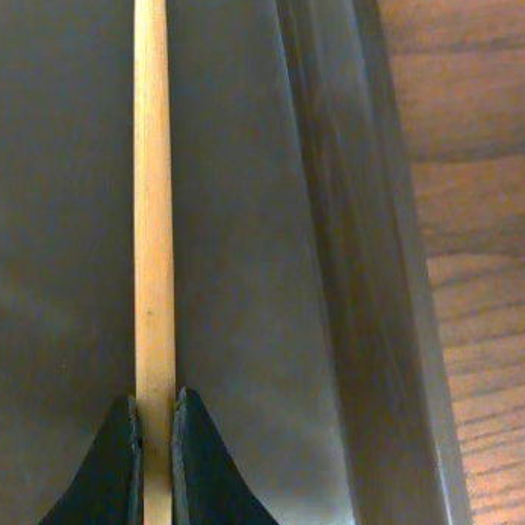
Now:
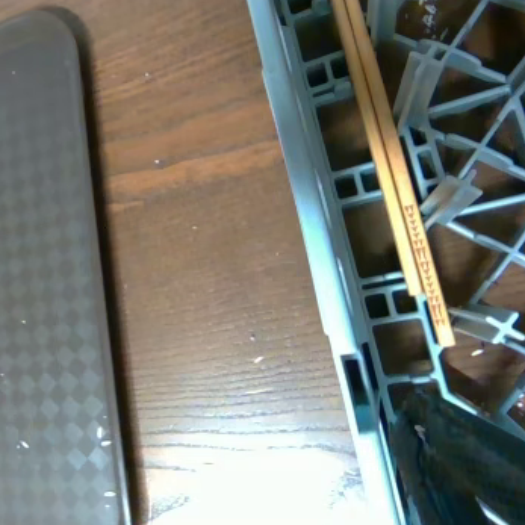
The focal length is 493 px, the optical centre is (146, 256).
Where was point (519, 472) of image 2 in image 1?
on the gripper
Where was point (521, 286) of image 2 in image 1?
out of view
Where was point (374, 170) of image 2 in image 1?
out of view
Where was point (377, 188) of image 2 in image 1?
out of view
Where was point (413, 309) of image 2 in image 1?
out of view
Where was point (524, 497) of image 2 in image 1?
on the gripper
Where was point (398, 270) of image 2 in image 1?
out of view
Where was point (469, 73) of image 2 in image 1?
out of view
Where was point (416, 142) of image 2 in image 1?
out of view
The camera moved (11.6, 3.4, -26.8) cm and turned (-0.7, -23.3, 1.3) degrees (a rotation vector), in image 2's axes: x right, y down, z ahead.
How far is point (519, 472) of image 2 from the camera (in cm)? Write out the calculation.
Same point in image 1: it moves with the camera, so can't triangulate
Estimated depth ≈ 6.5 cm
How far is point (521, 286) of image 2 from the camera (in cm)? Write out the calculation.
Same point in image 1: out of view, so can't triangulate
Estimated depth ≈ 24.6 cm
